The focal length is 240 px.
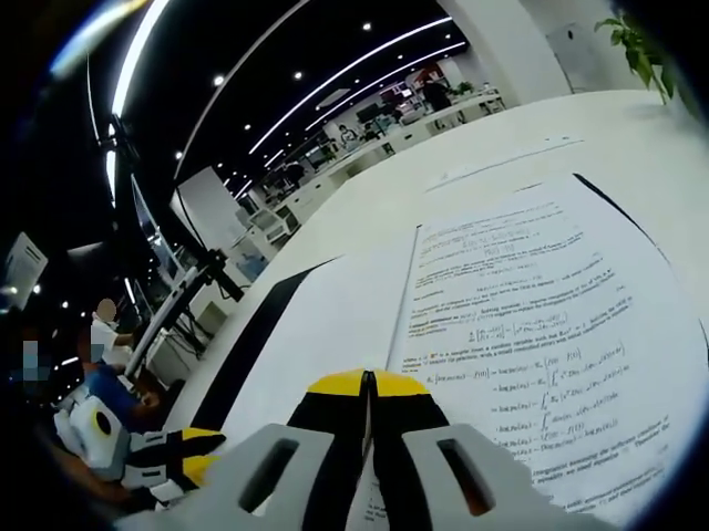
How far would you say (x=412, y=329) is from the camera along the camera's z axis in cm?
14.3

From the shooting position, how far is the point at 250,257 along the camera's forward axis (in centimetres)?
381.0

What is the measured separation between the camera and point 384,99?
3850 millimetres

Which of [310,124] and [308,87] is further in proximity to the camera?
[310,124]

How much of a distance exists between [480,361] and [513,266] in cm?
6.8

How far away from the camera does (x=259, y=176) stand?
5151mm

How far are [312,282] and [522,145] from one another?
1.325ft

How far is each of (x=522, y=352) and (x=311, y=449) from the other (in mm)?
96

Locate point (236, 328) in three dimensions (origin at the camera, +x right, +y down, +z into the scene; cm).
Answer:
(-23.1, 10.3, 37.1)

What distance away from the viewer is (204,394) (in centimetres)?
25.0

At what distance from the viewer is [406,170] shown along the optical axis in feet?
1.738

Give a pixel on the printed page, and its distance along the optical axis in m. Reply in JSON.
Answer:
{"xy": [532, 321], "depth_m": 0.094}

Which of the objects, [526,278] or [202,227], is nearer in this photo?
[526,278]

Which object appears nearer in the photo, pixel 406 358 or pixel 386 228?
pixel 406 358

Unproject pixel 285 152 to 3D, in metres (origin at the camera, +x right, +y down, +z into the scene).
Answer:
(-2.022, -3.067, 5.221)

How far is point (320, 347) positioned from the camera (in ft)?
0.607

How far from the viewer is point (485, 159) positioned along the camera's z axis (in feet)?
1.039

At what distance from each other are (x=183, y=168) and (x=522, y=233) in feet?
16.866
